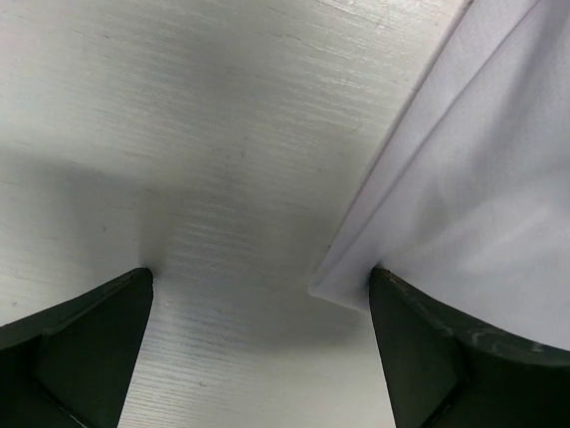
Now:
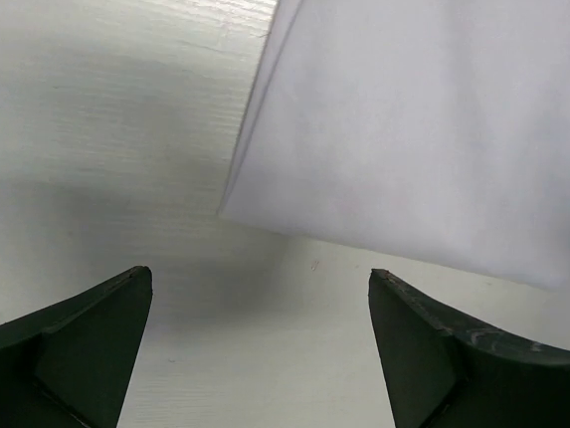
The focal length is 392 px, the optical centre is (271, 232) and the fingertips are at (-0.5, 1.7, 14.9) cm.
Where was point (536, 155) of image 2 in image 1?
out of view
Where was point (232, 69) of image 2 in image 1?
[358, 43]
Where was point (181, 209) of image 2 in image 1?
[245, 222]
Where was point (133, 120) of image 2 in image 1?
[202, 97]
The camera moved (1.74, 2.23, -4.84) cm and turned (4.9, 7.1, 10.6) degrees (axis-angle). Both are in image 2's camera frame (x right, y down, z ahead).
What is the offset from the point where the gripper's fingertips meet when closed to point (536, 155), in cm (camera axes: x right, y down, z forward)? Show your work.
Match in image 1: out of view, so can't triangulate
Estimated depth ≈ 21.3 cm
Right of the camera ≈ 14.6 cm
Down from the camera ≈ -4.2 cm
From the fingertips = (right, down, depth) − fingertips = (14.6, -4.2, 21.3) − (-0.5, 1.7, 14.9) = (15.1, -5.9, 6.4) cm
Between the fingers? no
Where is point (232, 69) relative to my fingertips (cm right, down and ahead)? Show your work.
Match in image 1: (358, 43)
Lens distortion: small
With the camera's turn undone = (358, 43) rotated by (-4.9, -7.1, -10.6) degrees = (275, 77)
Disparity in x = 275 − 232 = 43 px
Pixels from centre = 275 − 271 = 4 px
Depth = (focal length × move right − pixels from centre × move ahead) / disparity = (392 × 1.74 − 4 × (-4.84)) / 43 = (682.08 − (-19.36)) / 43 = 701.44 / 43 = 16.3 cm
Right of the camera = (x − centre x) × depth / focal length = (232 − 271) × 16.3 / 392 = -1.6 cm
Down from the camera = (y − centre y) × depth / focal length = (69 − 232) × 16.3 / 392 = -6.8 cm
From the fingertips = (right, down, depth) − fingertips = (-1.6, -6.8, 16.3) − (-0.5, 1.7, 14.9) = (-1.1, -8.5, 1.4) cm
Between the fingers? no
